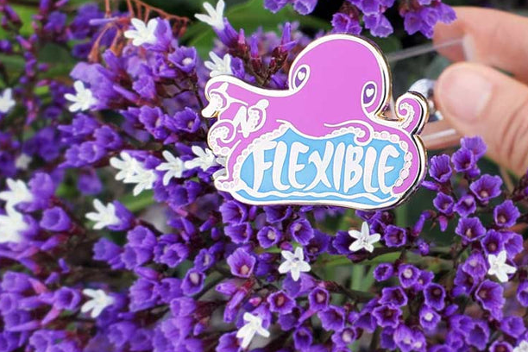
**What gripper opening do I need for the enamel pin at pixel (x=320, y=132)?
[A] 4.9 centimeters
[B] 9.7 centimeters
[C] 2.5 centimeters**
[A]

**Where along the depth axis is the enamel pin at pixel (x=320, y=132), counting from the camera?
[A] 39.7 centimeters
[B] 72.2 centimeters
[C] 21.9 centimeters**
[C]

